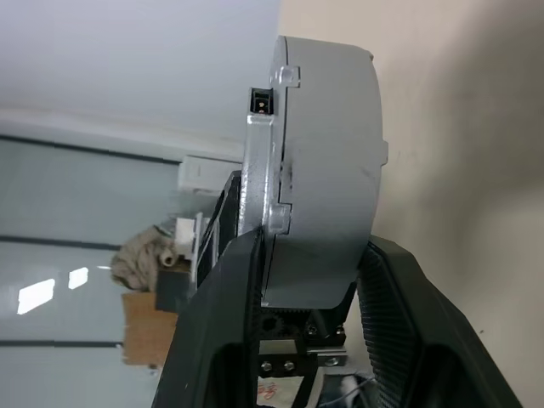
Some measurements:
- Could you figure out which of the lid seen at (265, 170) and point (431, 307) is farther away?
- the lid seen at (265, 170)
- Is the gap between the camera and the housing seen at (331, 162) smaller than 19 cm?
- yes
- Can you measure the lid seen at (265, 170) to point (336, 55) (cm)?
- 3.9 cm
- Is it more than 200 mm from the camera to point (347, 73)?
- no
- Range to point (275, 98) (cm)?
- 9.2 cm
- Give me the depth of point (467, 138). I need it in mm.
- 163 mm
